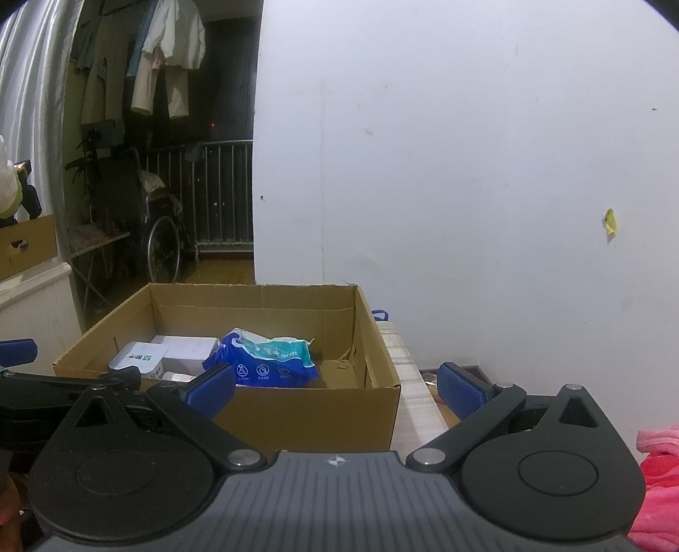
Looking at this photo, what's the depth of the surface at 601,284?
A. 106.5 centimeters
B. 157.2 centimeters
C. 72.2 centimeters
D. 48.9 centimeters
D.
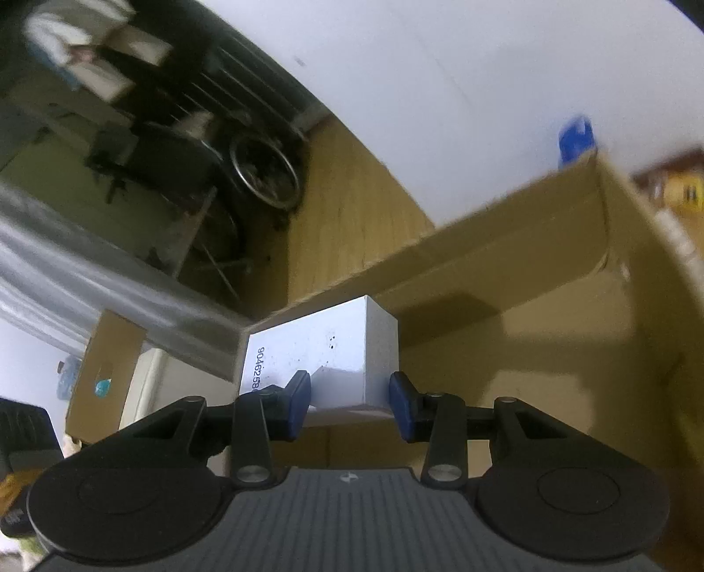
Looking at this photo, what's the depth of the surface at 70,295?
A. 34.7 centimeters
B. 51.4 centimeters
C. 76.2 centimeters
C.
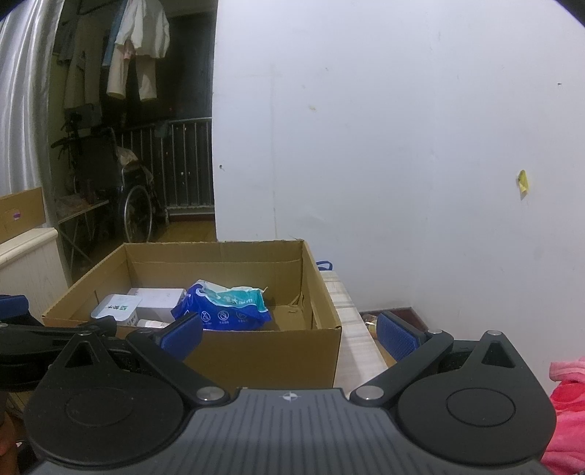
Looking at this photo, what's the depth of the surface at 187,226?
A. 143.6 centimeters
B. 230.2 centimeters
B.
